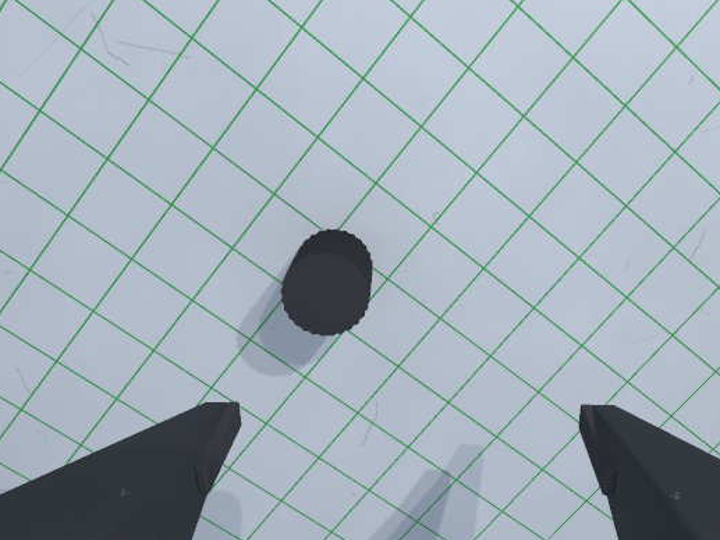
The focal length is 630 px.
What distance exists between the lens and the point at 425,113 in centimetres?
14.5

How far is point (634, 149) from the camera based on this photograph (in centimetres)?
14.5

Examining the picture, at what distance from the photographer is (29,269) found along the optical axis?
162 mm

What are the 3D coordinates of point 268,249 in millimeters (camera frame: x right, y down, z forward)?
(-22, -5, 157)

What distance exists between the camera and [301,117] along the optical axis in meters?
0.15

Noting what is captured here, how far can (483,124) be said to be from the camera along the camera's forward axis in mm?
145

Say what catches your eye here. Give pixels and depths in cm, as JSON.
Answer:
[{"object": "cap", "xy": [327, 283], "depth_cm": 13.7}]

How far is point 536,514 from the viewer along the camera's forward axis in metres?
0.18

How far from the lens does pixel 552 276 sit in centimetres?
15.6

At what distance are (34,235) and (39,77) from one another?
37 millimetres

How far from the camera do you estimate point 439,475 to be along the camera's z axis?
0.573 feet

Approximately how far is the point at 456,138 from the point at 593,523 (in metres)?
0.12

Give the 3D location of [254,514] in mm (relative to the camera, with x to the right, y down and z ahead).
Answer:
(-28, 67, 181)
